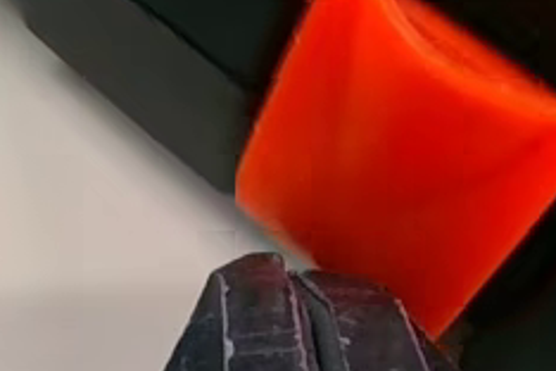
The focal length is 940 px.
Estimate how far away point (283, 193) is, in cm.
9.3
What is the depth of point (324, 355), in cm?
7.8
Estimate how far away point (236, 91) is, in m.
0.10
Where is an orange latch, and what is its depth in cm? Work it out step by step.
Location: (426, 148)
Edge pixels: (287, 41), (546, 215)
Size in pixels = sqrt((546 - 287)^2 + (215 - 41)^2) = 312 px
Actual size: about 2.7 cm
Distance = focal length * actual size / size in pixels = 940 * 2.7 / 312 = 8.1 cm
